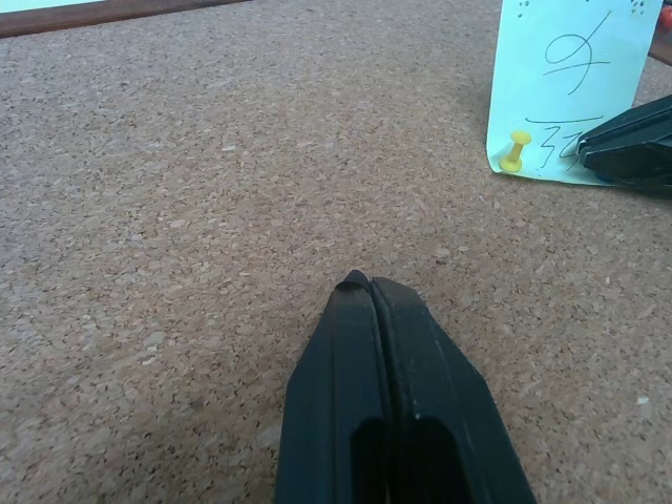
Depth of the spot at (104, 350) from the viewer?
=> Approximately 0.091 metres
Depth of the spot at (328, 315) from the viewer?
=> Approximately 0.084 metres
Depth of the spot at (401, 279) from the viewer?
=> Approximately 0.111 metres
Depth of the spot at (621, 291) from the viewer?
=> Approximately 0.116 metres
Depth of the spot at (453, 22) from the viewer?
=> Approximately 0.221 metres
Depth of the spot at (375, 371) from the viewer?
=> Approximately 0.066 metres
